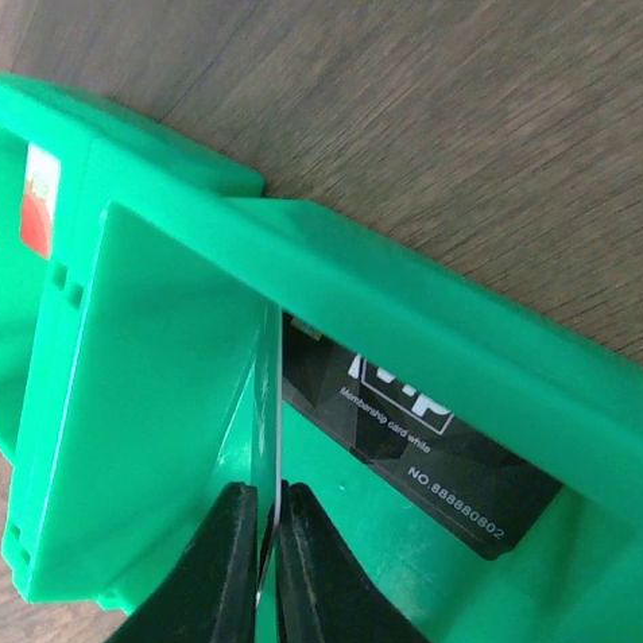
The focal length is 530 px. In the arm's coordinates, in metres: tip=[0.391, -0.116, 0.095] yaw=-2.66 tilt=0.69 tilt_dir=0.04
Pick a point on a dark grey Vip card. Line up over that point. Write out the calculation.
Dark grey Vip card: pixel (485, 495)
Where the gripper would land: (399, 421)
Gap right in the image ≈ 0.023 m
Gap up in the image ≈ -0.015 m
Image right, in the arm's axes = (cos(yaw), sin(yaw)) = (cos(-2.66), sin(-2.66)) = (-0.886, -0.463)
Image up, in the arm's axes = (-sin(yaw), cos(yaw)) = (0.463, -0.886)
Move = gap right × image right + gap up × image up = 0.023 × (-0.886, -0.463) + (-0.015) × (0.463, -0.886) = (-0.027, 0.003) m
Target = tip + move = (0.391, -0.116) + (-0.027, 0.003) = (0.364, -0.113) m
Length of the move = √((-0.027)² + 0.003²) = 0.027 m
Lined up before the move (within 0.02 m)? 0.027 ≥ 0.02, so no
